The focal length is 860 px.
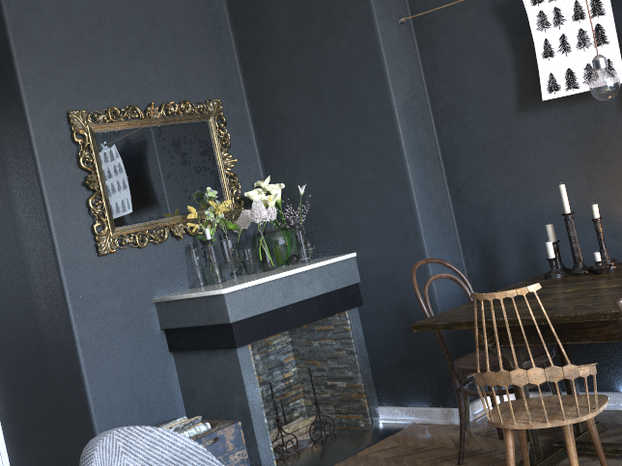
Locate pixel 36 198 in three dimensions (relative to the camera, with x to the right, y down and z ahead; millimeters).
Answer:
(-1395, -176, 4271)

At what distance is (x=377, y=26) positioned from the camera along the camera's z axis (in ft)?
14.8

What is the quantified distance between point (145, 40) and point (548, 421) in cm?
305

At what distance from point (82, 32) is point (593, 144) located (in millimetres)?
2659

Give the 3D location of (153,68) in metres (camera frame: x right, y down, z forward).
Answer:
(-0.89, -0.94, 4.80)

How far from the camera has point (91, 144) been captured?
4411 millimetres

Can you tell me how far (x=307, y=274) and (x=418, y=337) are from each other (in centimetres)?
69

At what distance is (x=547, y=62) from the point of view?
4.11 metres

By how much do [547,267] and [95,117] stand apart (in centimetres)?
246

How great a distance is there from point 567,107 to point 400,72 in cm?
89

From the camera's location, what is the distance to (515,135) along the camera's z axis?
173 inches

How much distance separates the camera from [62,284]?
423 cm

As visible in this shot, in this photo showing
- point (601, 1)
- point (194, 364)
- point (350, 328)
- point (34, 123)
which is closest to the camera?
point (601, 1)

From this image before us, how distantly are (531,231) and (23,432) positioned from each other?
3021 millimetres

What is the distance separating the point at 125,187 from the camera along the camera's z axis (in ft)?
14.9

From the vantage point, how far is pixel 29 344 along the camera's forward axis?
459 centimetres

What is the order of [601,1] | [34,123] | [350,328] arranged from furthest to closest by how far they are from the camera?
[350,328] > [34,123] > [601,1]

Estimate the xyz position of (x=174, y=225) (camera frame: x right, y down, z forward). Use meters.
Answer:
(-0.76, -0.04, 4.73)

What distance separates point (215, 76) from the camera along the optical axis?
5.12m

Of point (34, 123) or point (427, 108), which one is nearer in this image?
point (34, 123)

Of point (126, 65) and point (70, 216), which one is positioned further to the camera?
point (126, 65)

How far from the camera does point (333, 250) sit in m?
4.98

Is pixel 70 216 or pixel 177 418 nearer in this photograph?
pixel 70 216
